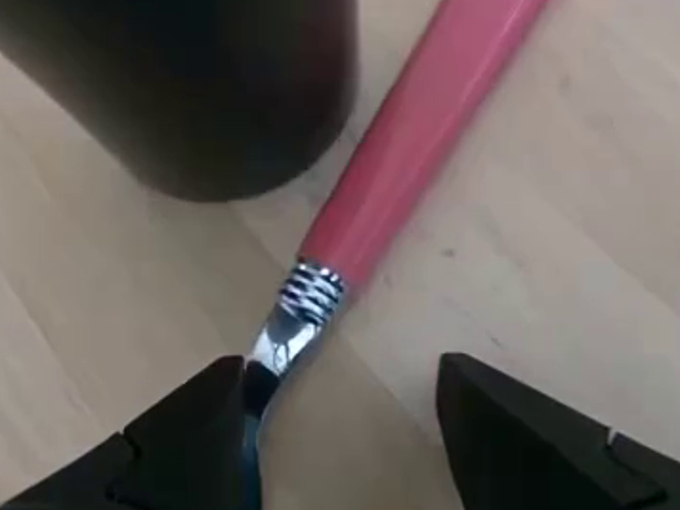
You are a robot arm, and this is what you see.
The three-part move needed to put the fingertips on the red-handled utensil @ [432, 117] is 1.8 centimeters right, 4.2 centimeters up and 2.3 centimeters forward.
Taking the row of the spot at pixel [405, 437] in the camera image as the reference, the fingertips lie above it.
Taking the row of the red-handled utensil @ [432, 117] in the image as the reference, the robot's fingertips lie below it.
